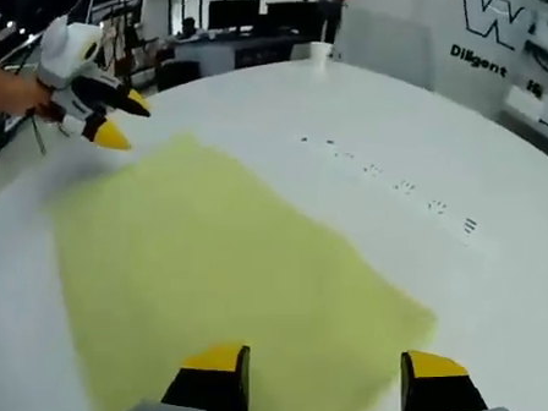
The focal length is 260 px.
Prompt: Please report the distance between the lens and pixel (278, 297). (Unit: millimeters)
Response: 164

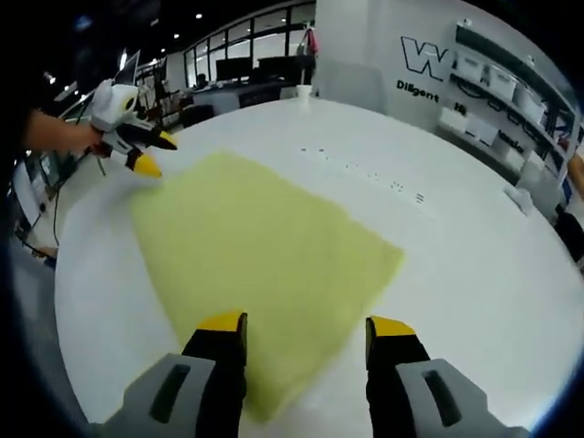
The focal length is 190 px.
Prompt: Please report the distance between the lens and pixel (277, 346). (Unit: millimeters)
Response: 125

